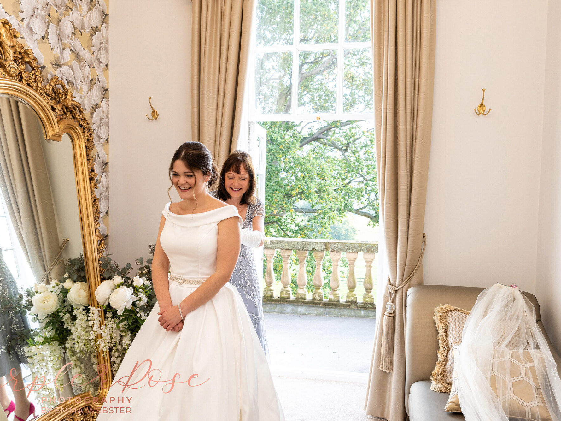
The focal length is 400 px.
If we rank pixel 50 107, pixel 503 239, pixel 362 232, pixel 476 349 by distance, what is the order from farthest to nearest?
pixel 362 232, pixel 503 239, pixel 50 107, pixel 476 349

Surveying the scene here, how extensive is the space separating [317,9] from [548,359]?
8.21 feet

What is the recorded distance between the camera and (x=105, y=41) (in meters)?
2.88

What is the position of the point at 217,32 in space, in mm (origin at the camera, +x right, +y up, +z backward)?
(-429, 1205, -2690)

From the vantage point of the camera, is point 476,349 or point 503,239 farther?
point 503,239

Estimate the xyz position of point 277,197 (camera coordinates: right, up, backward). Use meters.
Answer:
(-0.05, 0.21, -6.33)

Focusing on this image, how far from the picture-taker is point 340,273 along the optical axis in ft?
21.8

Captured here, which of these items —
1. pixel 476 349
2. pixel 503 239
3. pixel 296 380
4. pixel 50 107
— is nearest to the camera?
pixel 476 349

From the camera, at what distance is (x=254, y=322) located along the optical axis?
230 cm

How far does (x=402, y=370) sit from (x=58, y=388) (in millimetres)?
1965

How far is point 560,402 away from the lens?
1.59 meters

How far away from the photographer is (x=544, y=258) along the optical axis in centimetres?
235

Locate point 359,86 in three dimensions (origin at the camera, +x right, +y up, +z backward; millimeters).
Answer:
(540, 851, -2752)

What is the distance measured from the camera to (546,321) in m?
2.30

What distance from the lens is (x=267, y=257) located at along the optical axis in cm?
439

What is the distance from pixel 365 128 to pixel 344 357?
376cm

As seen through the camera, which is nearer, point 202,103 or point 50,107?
point 50,107

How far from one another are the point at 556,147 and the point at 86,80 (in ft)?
9.50

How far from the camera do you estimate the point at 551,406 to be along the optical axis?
1608mm

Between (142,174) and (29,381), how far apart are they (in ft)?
4.96

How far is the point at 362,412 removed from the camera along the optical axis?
2.63 m

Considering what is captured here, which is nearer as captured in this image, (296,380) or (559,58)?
(559,58)

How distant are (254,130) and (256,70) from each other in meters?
0.43
